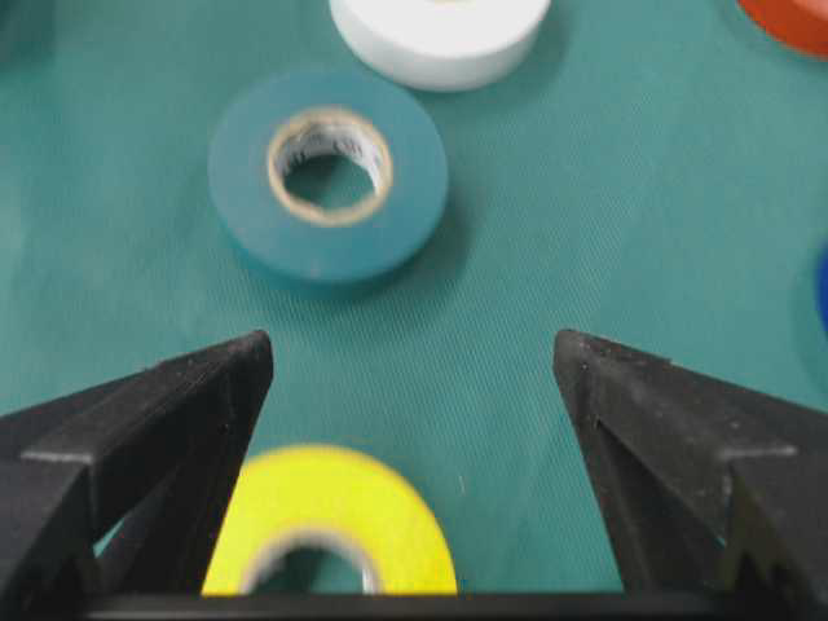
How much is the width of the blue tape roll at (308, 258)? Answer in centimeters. 7.1 cm
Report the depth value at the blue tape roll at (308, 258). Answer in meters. 0.244 m
